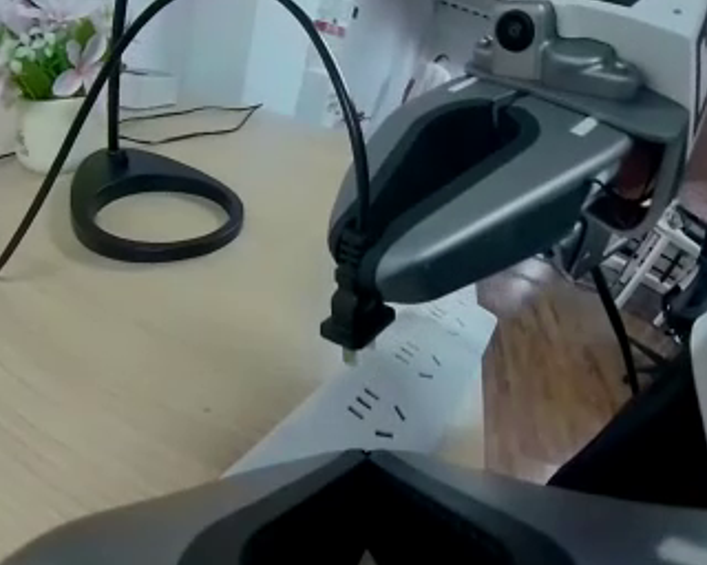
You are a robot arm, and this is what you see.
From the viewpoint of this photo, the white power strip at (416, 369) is 0.159 m away.
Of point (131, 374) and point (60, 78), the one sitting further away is point (60, 78).
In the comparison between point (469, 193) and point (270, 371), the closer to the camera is point (469, 193).
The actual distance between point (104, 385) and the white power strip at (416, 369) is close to 0.154 m.
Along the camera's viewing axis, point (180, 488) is 0.114 m out.
